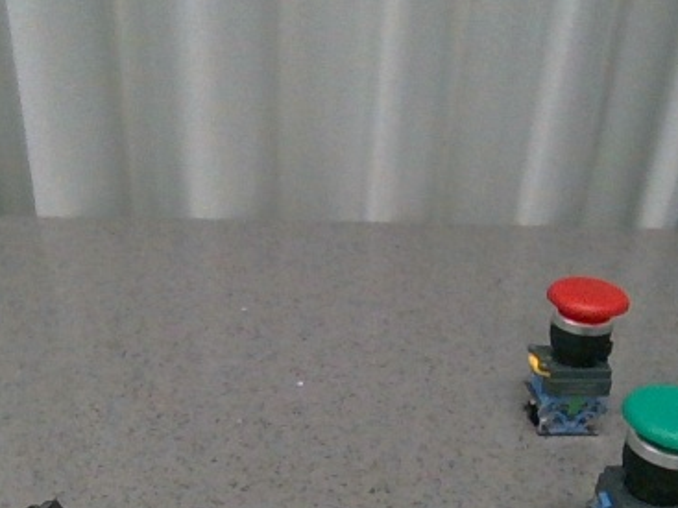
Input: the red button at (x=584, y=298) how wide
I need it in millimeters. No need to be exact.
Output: 36 millimetres
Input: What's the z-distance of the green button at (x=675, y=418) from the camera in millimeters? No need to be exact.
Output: 262 millimetres
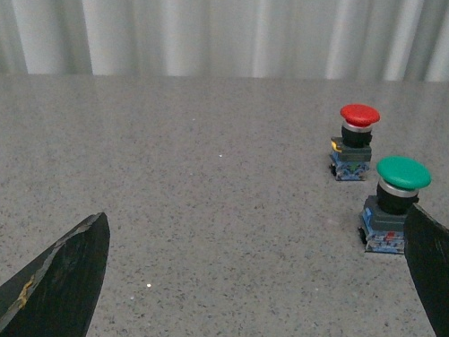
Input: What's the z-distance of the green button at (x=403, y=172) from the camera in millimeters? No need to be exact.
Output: 263 millimetres
